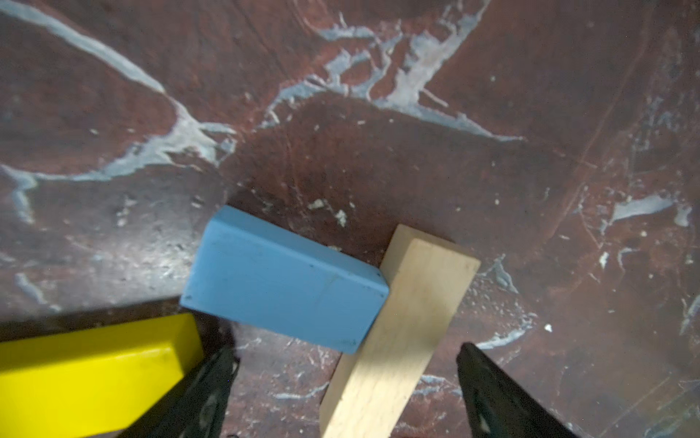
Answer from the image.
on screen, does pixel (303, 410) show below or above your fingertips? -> below
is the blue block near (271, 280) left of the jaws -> yes
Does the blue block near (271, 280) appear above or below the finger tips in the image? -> above
